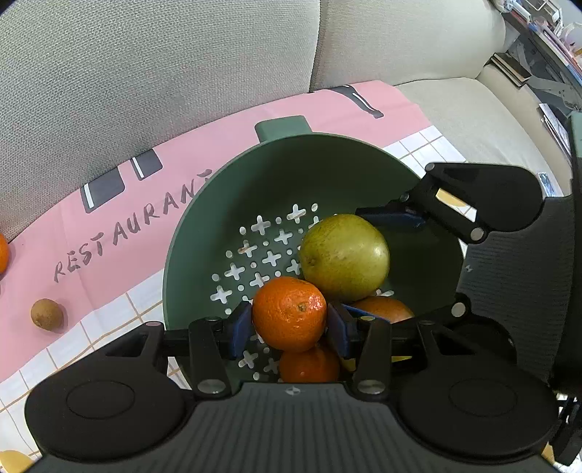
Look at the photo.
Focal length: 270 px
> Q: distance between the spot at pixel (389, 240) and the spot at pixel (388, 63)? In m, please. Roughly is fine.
Roughly 0.33 metres.
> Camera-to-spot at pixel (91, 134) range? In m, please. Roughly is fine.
Roughly 0.17 metres.
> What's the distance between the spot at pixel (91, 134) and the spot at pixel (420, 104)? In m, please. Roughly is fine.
Roughly 0.47 metres.
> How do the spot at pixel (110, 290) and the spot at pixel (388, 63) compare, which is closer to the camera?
The spot at pixel (110, 290).
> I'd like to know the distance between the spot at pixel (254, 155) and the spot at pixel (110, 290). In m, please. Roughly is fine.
Roughly 0.15 metres.
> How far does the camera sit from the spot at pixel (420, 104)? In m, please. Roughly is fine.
Roughly 0.39 metres.
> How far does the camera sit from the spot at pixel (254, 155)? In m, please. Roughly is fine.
Roughly 0.15 metres.
